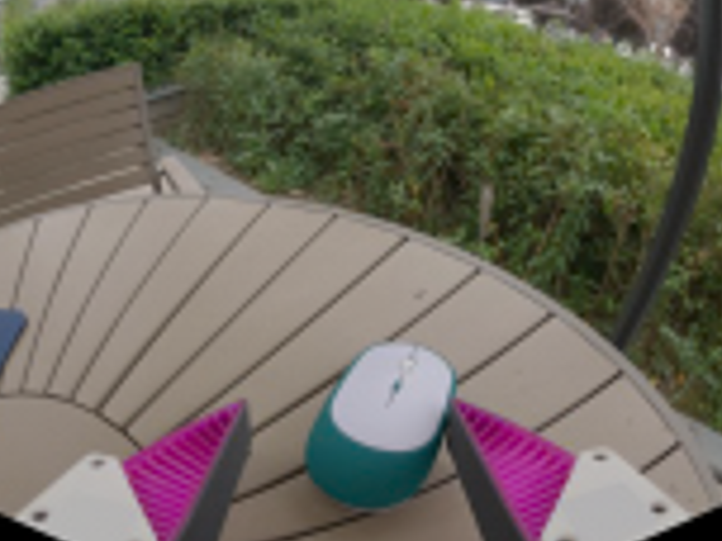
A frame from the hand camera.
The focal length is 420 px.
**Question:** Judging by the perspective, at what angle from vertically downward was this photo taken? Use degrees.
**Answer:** about 53°

